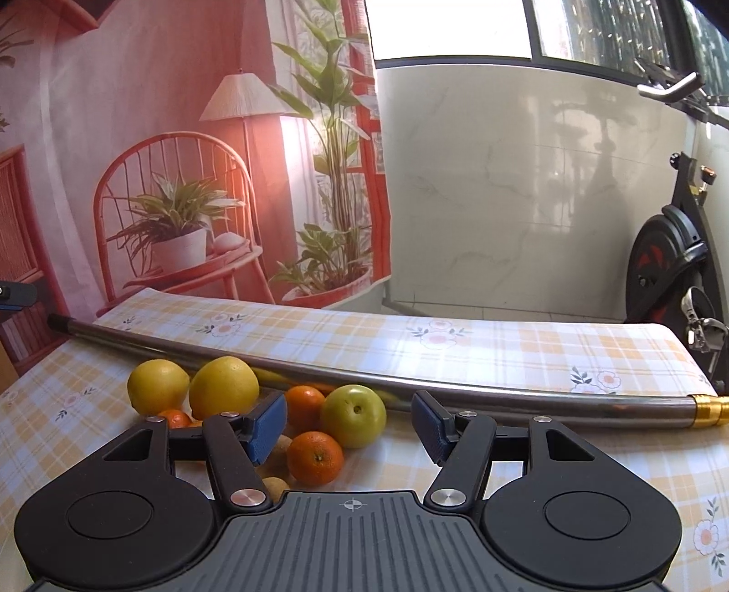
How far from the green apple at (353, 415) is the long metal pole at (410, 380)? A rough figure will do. 6 cm
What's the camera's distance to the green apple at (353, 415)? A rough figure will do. 22 cm
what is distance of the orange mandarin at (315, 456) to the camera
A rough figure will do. 20 cm
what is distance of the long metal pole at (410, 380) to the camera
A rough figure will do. 26 cm
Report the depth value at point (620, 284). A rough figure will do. 107 cm
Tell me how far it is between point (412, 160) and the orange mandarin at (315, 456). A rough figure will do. 119 cm
